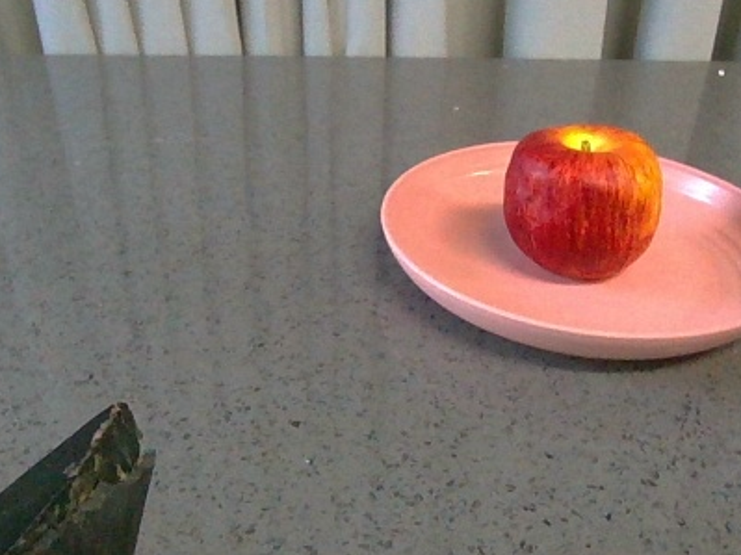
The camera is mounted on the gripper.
Question: If the end effector travels 30 cm straight along where it's pointed, does it stop short of the apple? Reply YES or NO.
Answer: NO

Question: Does the apple appear on the right-hand side relative to the gripper? Reply YES or NO.
Answer: YES

Question: my fingertips and the plate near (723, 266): how far apart? Round it. Tell me briefly.
Answer: Something like 30 cm.

